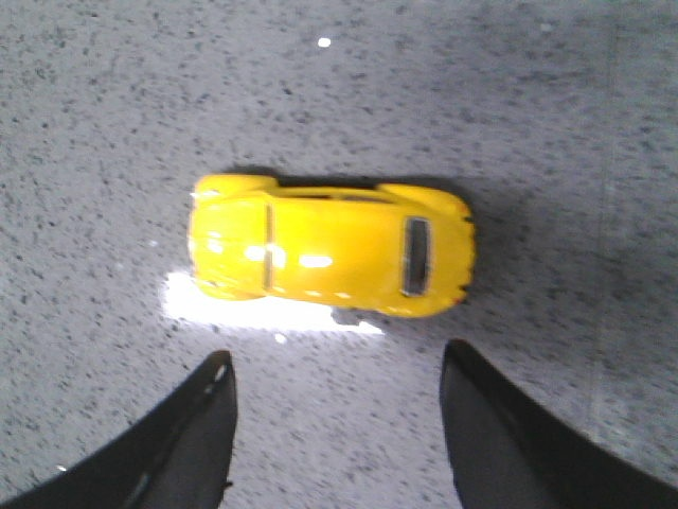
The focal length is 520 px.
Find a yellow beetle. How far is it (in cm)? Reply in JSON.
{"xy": [389, 248], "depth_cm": 17.0}
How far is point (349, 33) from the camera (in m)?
0.200
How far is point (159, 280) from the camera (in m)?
0.218
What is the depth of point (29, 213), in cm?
22.4
